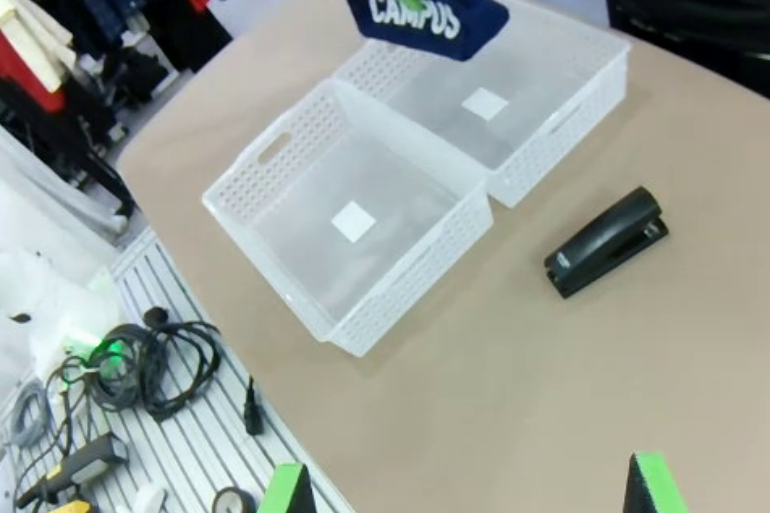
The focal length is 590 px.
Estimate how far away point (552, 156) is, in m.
0.579
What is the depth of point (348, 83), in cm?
64.1
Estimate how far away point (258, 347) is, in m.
0.614
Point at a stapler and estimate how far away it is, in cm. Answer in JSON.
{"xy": [607, 241], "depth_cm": 49.7}
